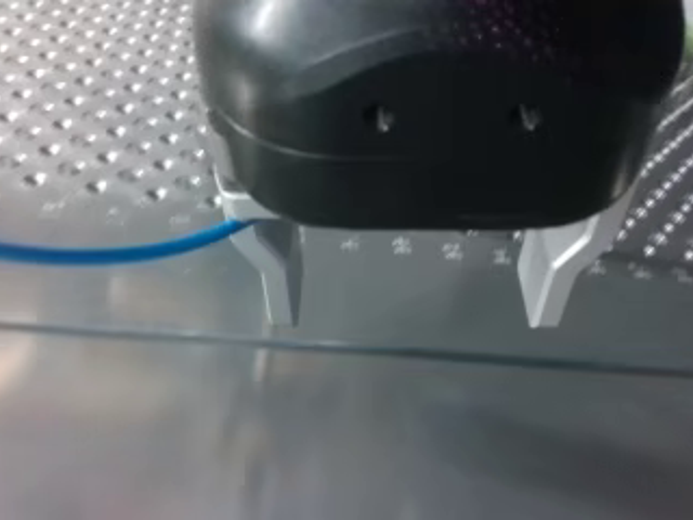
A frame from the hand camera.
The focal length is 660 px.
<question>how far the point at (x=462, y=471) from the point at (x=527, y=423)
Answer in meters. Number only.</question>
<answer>0.029</answer>
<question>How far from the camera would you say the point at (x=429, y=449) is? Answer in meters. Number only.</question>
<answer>0.172</answer>
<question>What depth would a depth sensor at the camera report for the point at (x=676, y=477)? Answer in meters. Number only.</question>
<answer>0.181</answer>
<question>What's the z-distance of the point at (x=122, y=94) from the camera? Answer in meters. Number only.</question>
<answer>0.290</answer>
